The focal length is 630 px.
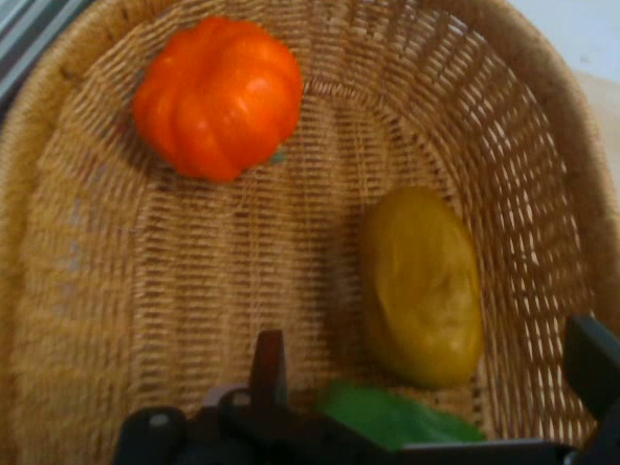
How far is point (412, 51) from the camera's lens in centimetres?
34.5

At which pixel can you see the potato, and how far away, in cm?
[421, 288], 26.9 cm

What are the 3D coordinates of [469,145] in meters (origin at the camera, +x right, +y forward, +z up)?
(0.086, 0.343, 0.047)

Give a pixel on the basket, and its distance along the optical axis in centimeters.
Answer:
[84, 330], 29.3 centimeters

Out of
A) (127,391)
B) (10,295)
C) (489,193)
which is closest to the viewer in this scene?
(10,295)

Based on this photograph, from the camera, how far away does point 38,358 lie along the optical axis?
0.27 metres

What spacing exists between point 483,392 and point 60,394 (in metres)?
0.19

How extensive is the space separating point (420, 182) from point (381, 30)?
84 millimetres

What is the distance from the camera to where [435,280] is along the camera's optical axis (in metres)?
0.27

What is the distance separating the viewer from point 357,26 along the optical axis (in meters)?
0.35

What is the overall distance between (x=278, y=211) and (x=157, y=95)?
8.6cm

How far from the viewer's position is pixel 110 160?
32.3cm

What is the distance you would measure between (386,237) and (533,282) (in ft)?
0.27

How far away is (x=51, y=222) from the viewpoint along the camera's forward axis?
11.43 inches

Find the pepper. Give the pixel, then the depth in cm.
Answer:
(392, 417), 24.5 cm

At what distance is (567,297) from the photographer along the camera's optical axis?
289mm

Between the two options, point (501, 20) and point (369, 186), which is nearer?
point (501, 20)

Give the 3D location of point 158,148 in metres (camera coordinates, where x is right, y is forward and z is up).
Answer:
(-0.071, 0.296, 0.039)

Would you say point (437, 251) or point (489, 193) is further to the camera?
point (489, 193)

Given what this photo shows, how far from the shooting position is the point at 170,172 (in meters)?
0.34
